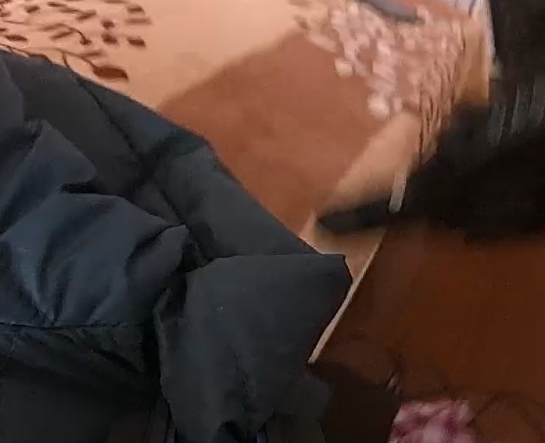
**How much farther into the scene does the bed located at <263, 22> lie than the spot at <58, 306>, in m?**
0.365 m

